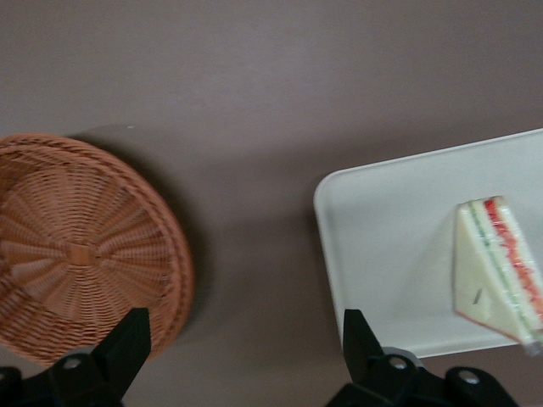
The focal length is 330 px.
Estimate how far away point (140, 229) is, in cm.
38.4
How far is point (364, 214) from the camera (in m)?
0.38
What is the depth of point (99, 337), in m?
0.43
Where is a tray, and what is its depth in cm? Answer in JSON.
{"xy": [382, 229], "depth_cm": 38.5}
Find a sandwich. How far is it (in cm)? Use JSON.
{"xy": [496, 267], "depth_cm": 33.3}
